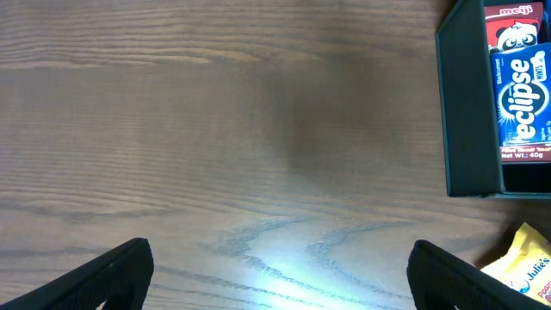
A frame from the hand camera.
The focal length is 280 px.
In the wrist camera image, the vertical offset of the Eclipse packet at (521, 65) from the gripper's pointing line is 41mm up.
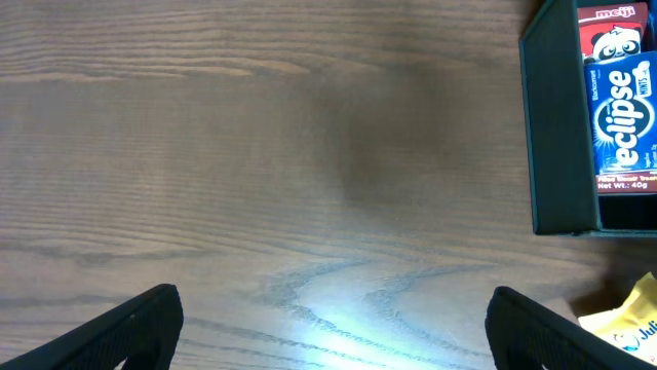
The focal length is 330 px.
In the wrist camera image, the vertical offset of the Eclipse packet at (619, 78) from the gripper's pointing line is 40mm up.
